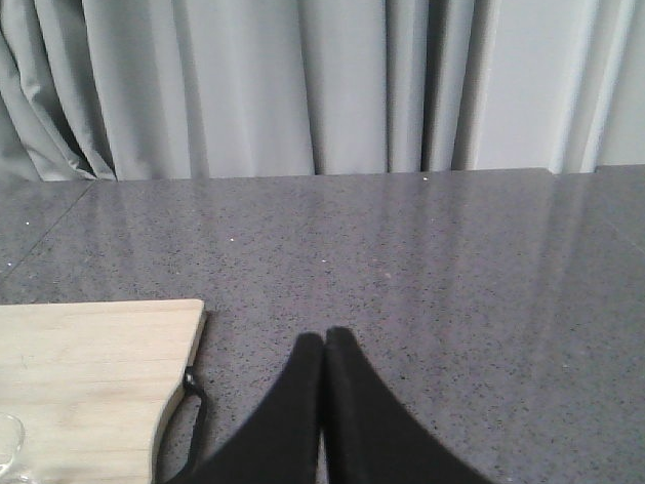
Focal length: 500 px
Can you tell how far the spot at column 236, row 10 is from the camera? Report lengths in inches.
Maybe 25.3 in.
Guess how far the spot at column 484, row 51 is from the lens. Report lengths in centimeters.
Somewhere near 68.5 cm.
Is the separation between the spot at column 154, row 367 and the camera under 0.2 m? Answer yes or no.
no
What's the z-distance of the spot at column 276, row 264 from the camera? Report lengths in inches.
Somewhere near 21.4 in.
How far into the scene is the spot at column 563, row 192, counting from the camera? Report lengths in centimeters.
About 69.7 cm from the camera.
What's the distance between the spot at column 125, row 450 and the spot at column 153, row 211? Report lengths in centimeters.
Looks like 38.8 cm.
